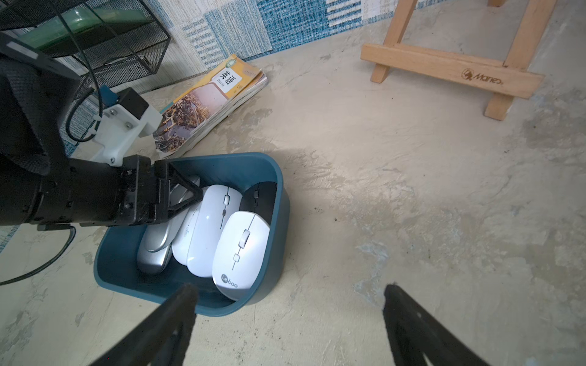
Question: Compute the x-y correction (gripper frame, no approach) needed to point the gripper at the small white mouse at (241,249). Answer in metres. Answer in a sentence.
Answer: To center the small white mouse at (241,249) on the tool axis, the gripper moves 0.050 meters left and 0.063 meters down.

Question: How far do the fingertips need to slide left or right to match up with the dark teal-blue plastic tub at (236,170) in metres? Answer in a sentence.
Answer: To line the gripper up with the dark teal-blue plastic tub, it needs to move 0.076 meters left.

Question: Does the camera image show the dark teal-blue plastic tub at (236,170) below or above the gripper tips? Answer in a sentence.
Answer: The dark teal-blue plastic tub at (236,170) appears above the gripper tips in the camera image.

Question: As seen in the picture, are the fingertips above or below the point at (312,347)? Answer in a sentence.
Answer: In the picture, the fingertips are above the point at (312,347).

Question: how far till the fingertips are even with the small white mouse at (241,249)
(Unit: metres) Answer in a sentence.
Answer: Along the tool axis, the small white mouse at (241,249) sits beyond the tool tip by 0.095 meters.

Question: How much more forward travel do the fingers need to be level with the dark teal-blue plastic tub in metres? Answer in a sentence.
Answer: In the pointing direction, the distance still to close between the jaws and the dark teal-blue plastic tub is 0.201 meters.

